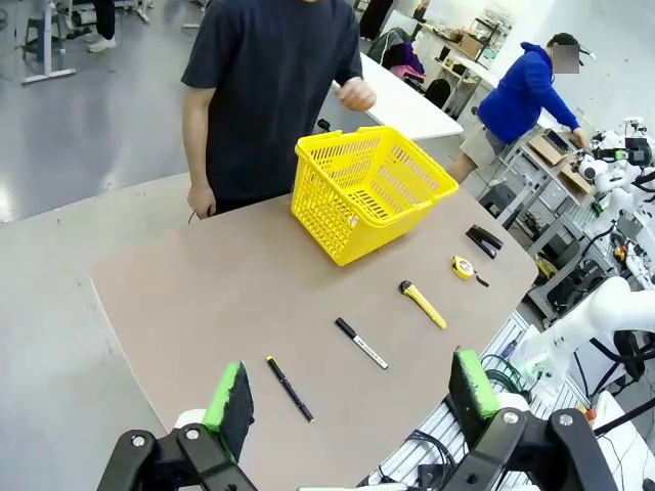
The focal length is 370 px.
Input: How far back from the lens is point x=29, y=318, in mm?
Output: 1184 millimetres
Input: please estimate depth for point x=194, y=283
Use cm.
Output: 64.9 centimetres
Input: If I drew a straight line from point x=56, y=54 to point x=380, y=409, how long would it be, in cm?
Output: 369.5 centimetres
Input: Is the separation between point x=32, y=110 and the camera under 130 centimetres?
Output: no
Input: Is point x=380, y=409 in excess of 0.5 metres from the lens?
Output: yes
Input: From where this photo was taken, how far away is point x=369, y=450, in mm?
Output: 581 millimetres
